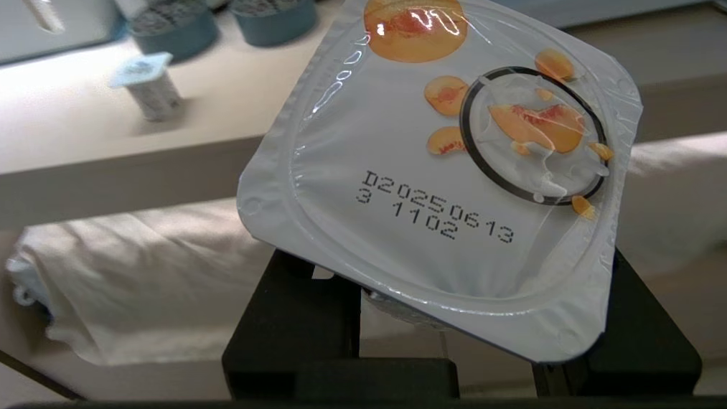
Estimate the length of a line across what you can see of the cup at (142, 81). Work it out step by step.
Actual size ≈ 7.8 cm
Edge pixels: (138, 57), (151, 121)
Size in pixels = √((151 − 138)² + (121 − 57)²) = 65 px
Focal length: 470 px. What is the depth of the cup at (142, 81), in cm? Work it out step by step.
Depth = focal length × actual size ÷ size in pixels = 470 × 7.8 ÷ 65 = 56.4 cm
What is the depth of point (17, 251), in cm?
88.9
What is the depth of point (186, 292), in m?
0.899
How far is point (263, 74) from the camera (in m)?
0.619
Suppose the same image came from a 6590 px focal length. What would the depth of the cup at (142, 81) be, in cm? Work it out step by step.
Depth = focal length × actual size ÷ size in pixels = 6590 × 7.8 ÷ 65 = 790.8 cm
